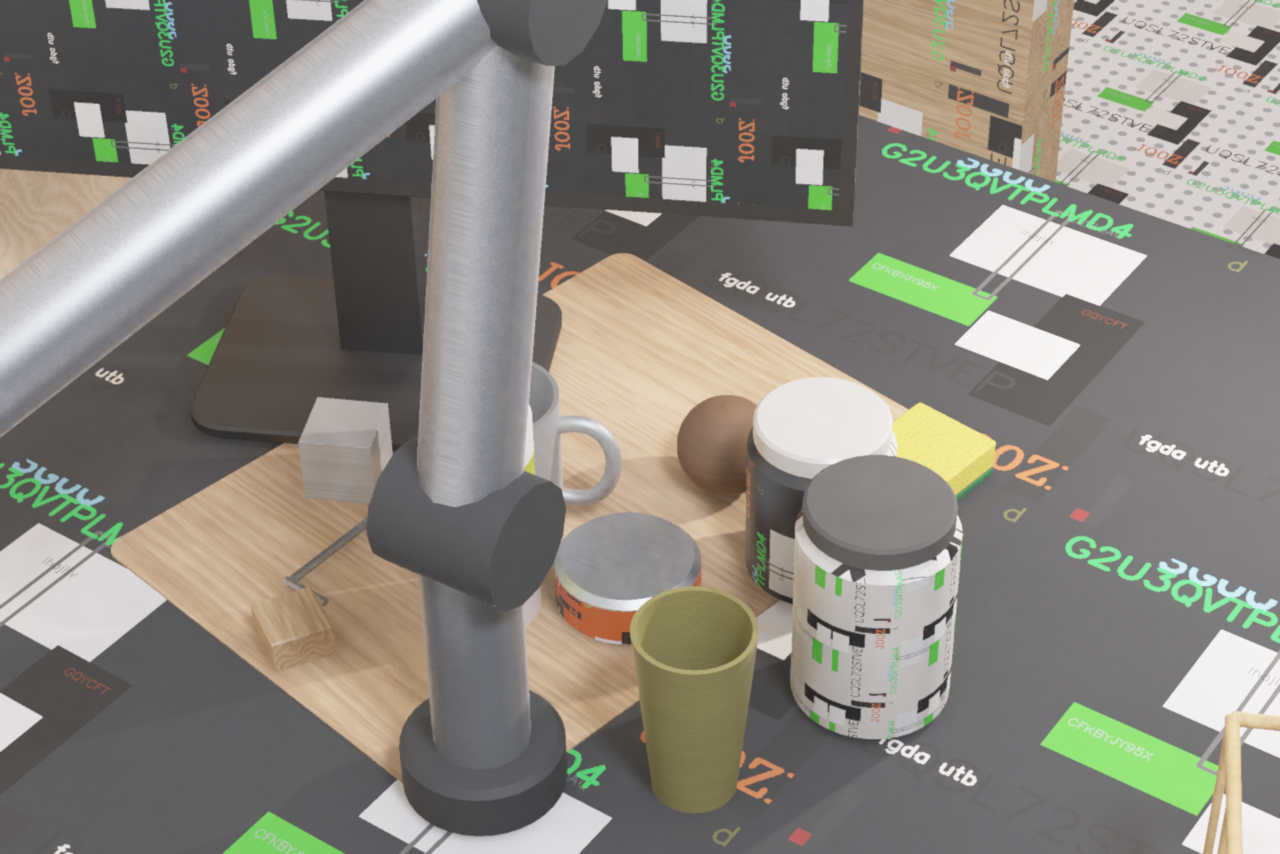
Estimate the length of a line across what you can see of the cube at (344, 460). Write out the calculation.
Physical size ≈ 6.1 cm
Edge pixels: (341, 500), (350, 400)
Size in the image = √((350 - 341)² + (500 - 400)²) = 100 px
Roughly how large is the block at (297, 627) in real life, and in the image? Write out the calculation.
Physical size ≈ 4.0 cm
Edge pixels: (259, 639), (327, 618)
Size in the image = √((327 - 259)² + (639 - 618)²) = 71 px
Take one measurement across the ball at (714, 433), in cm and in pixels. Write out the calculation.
Physical size ≈ 5.8 cm
Edge pixels: (707, 491), (720, 395)
Size in the image = √((720 - 707)² + (491 - 395)²) = 97 px
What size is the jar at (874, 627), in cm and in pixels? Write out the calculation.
Physical size ≈ 15.6 cm
Edge pixels: (870, 738), (881, 455)
Size in the image = √((881 - 870)² + (738 - 455)²) = 283 px
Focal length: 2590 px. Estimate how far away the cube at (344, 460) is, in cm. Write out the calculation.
Distance from the camera = focal length × physical size / size in the image = 2590 × 6.1 / 100 = 158.0 cm
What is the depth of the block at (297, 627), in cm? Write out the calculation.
Distance from the camera = focal length × physical size / size in the image = 2590 × 4.0 / 71 = 145.9 cm
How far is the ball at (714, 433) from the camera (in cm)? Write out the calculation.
Distance from the camera = focal length × physical size / size in the image = 2590 × 5.8 / 97 = 154.9 cm
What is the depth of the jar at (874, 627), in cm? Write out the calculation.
Distance from the camera = focal length × physical size / size in the image = 2590 × 15.6 / 283 = 142.8 cm
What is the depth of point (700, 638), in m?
1.369
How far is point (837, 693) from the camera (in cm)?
139.9
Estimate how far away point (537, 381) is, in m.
1.535
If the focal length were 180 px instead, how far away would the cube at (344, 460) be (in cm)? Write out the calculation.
Distance from the camera = focal length × physical size / size in the image = 180 × 6.1 / 100 = 11.0 cm
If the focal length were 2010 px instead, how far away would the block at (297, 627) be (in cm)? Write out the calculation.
Distance from the camera = focal length × physical size / size in the image = 2010 × 4.0 / 71 = 113.2 cm
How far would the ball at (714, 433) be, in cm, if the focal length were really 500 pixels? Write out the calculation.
Distance from the camera = focal length × physical size / size in the image = 500 × 5.8 / 97 = 29.9 cm
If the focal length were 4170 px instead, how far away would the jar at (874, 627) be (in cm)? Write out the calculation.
Distance from the camera = focal length × physical size / size in the image = 4170 × 15.6 / 283 = 229.9 cm
